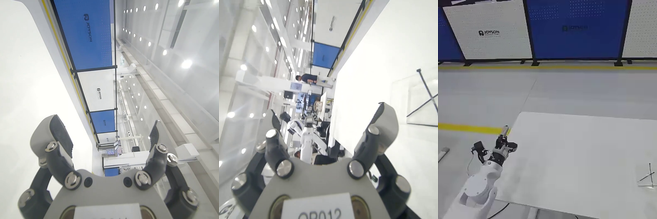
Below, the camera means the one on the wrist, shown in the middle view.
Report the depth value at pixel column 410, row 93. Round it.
approximately 22 centimeters

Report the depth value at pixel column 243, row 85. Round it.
approximately 374 centimeters

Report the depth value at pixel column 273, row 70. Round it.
approximately 510 centimeters

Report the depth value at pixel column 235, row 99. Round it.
approximately 355 centimeters

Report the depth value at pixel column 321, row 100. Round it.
approximately 234 centimeters

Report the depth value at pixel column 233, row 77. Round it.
approximately 331 centimeters

